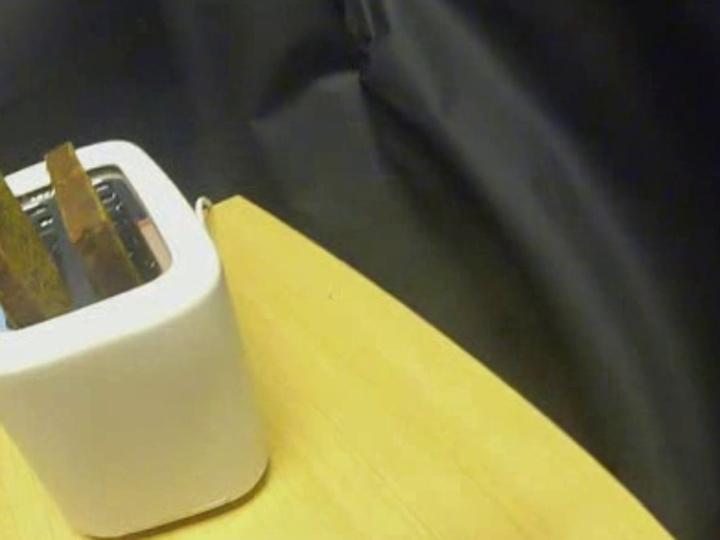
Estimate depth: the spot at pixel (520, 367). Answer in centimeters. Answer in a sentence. The camera is separated from the spot at pixel (520, 367) by 80.3 cm.
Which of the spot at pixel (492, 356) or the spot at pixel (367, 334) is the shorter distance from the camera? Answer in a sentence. Of the two, the spot at pixel (492, 356) and the spot at pixel (367, 334), the one nearest the camera is the spot at pixel (367, 334).
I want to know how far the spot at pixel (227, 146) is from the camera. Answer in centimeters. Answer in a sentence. In this image, the depth of the spot at pixel (227, 146) is roughly 73.7 cm.
